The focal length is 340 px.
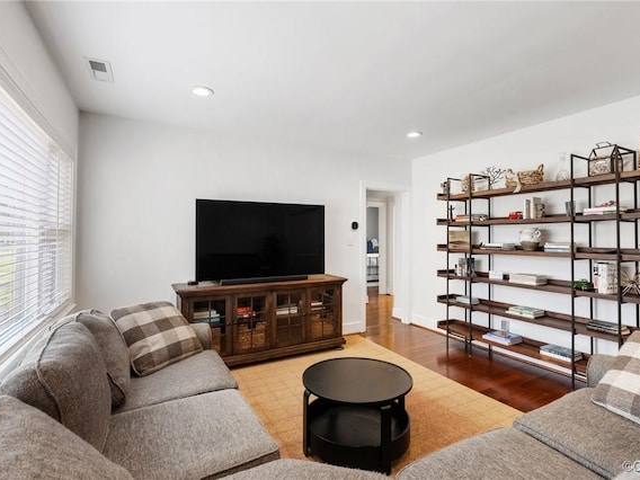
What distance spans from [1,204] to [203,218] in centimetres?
181

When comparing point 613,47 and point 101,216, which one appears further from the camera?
point 101,216

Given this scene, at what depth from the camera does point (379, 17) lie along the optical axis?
5.97ft

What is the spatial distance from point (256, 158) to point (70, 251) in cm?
203

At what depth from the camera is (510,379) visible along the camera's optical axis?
308 cm

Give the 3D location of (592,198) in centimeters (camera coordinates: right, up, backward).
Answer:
(244, 37, -299)

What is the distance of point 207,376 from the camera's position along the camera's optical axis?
6.51 ft

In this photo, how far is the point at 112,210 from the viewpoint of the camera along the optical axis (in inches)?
134

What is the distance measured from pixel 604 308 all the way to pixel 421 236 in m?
2.29

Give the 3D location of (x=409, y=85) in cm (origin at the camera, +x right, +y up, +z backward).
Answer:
(68, 118, -259)

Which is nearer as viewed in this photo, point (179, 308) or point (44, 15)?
point (44, 15)

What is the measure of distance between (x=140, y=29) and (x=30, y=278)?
64.6 inches

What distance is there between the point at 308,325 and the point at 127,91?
2706mm

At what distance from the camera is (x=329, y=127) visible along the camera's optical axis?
3.61m

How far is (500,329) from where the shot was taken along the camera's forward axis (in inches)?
147

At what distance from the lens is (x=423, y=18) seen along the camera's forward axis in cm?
182

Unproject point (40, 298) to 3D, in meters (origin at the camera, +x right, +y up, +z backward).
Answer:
(-1.82, -0.38, -2.31)

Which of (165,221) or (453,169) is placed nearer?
(165,221)

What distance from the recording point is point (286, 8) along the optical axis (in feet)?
5.79

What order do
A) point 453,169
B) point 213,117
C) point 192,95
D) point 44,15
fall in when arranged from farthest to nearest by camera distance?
point 453,169, point 213,117, point 192,95, point 44,15

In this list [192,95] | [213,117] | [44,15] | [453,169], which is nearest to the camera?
[44,15]

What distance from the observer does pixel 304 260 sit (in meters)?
3.98

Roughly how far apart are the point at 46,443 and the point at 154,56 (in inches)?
88.6
